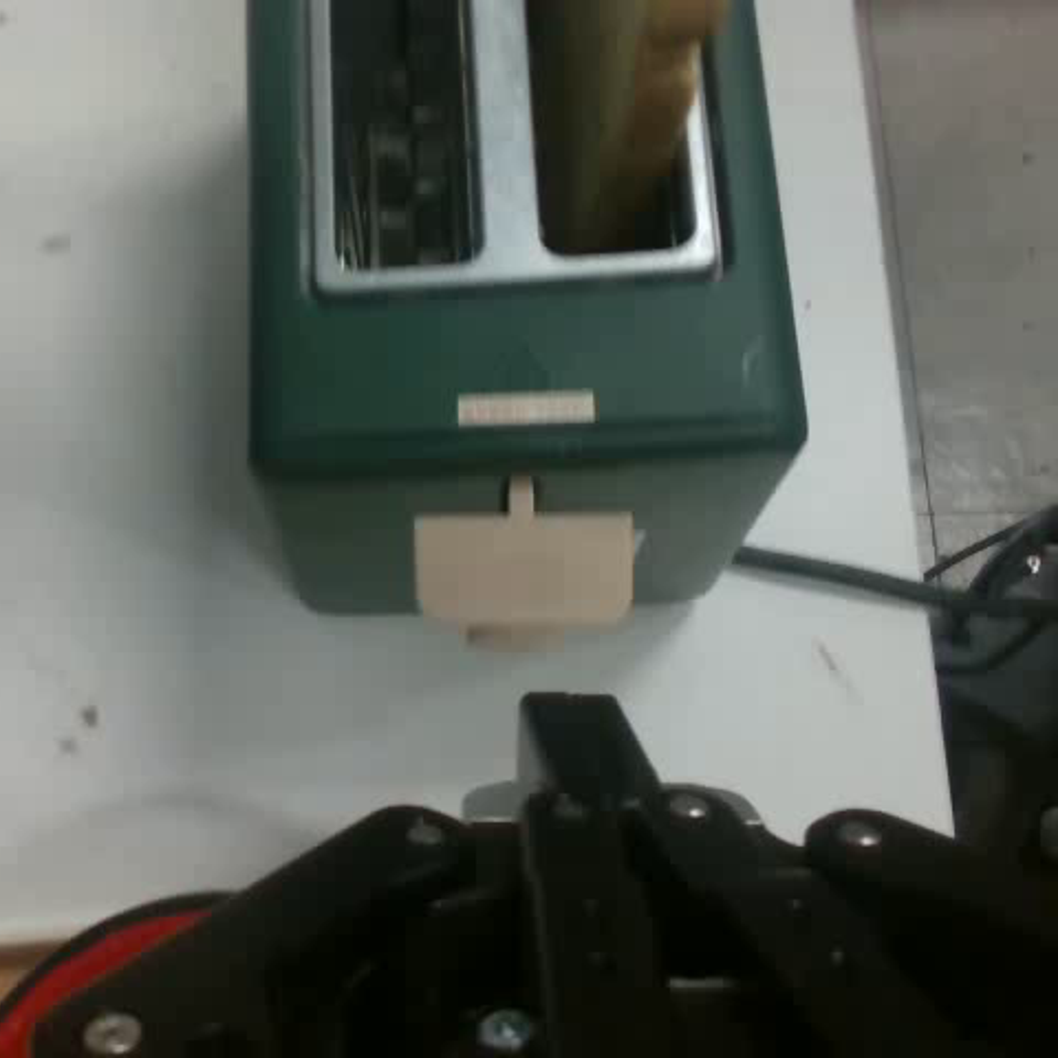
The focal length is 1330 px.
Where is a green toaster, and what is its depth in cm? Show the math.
Location: (532, 419)
Edges: (252, 316), (792, 316)
Size in pixels = 792 − 252 = 540 px
Physical size ≈ 12.2 cm
Distance = focal length × physical size / size in pixels = 1330 × 12.2 / 540 = 30.0 cm
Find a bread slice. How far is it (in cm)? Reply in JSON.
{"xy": [629, 109], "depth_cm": 29.8}
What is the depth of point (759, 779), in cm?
42.6
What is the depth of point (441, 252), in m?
0.380
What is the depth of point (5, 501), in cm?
47.3
